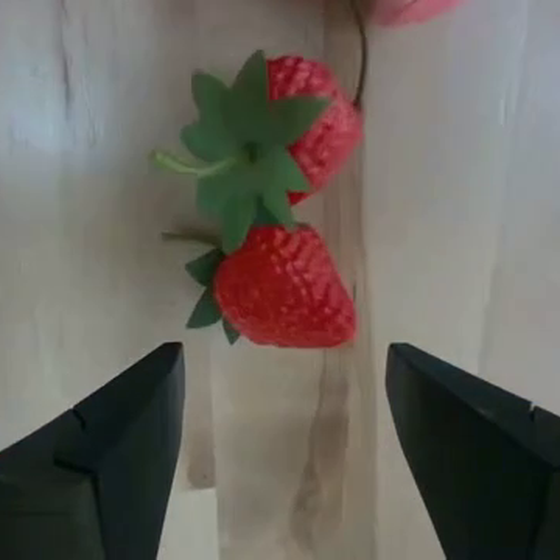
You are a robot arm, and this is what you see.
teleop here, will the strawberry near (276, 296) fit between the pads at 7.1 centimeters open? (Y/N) Y
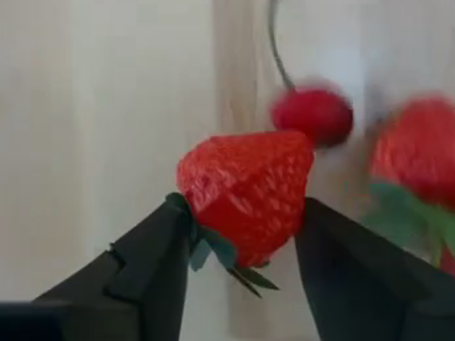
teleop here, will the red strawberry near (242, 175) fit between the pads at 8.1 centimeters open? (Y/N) Y
